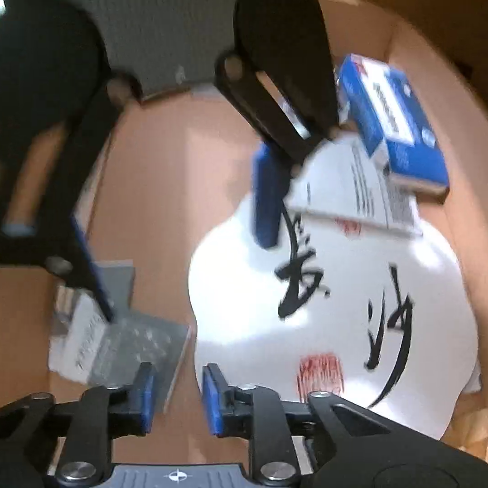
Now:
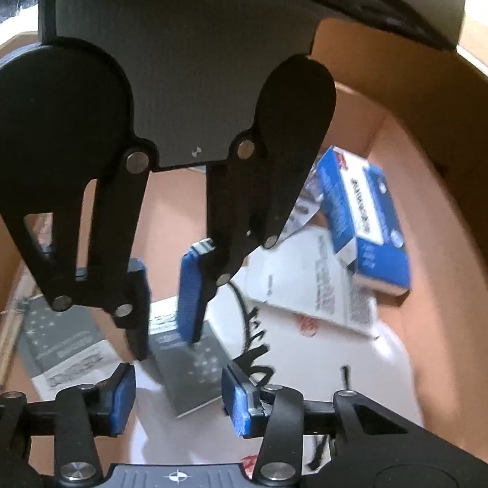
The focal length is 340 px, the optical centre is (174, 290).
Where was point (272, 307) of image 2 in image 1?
[313, 213]
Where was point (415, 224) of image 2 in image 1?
[446, 123]
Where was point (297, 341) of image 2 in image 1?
[341, 244]
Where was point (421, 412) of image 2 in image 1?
[474, 316]
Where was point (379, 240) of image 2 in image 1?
[410, 140]
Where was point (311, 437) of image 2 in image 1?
[366, 337]
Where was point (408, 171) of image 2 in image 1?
[428, 72]
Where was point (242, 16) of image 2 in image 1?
out of view
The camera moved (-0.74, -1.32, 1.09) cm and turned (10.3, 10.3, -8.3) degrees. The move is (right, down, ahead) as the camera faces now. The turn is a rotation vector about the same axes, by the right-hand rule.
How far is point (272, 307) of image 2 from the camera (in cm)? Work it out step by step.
Same point in image 1: (313, 213)
Lens distortion: too large to triangulate
Depth ~ 23.2 cm
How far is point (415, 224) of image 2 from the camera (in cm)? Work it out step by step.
Same point in image 1: (446, 123)
Lens distortion: too large to triangulate
Depth ~ 24.2 cm
